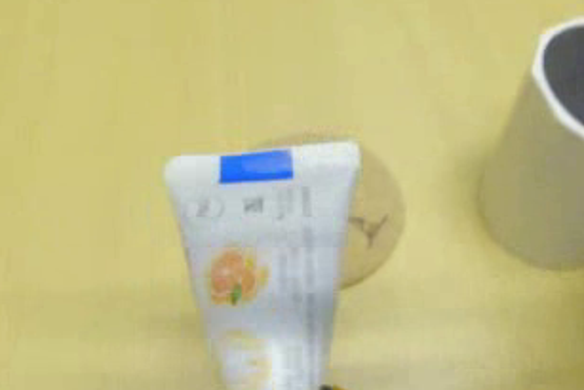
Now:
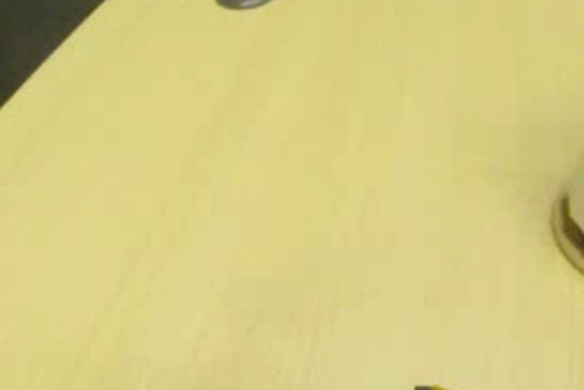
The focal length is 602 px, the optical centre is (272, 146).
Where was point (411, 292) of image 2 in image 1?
[82, 331]
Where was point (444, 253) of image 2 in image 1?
[110, 279]
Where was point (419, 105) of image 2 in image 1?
[76, 99]
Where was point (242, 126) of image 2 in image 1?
out of view
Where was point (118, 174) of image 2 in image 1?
out of view
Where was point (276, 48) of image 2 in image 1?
out of view
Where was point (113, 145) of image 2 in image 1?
out of view
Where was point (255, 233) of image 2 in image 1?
out of view
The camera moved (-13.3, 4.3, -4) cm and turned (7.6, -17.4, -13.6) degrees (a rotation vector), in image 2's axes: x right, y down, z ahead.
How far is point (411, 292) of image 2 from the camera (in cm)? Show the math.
In image 1: (82, 331)
Lens distortion: too large to triangulate
Depth by eye ≈ 37.2 cm
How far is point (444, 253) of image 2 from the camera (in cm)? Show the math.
In image 1: (110, 279)
Lens distortion: too large to triangulate
Depth by eye ≈ 39.3 cm
